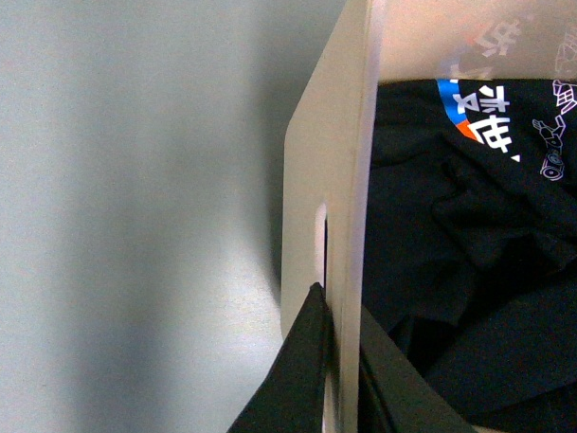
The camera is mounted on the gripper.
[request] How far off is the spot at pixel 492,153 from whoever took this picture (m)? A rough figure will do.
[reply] about 0.27 m
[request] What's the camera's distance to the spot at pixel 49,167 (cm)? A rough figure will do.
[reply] about 32 cm
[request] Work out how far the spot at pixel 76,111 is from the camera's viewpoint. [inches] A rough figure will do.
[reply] about 13 in
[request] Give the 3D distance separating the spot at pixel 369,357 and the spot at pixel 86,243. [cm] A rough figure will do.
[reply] about 32 cm
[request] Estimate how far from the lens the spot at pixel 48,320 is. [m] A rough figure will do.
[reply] about 0.32 m
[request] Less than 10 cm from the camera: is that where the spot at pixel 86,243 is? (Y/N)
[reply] N
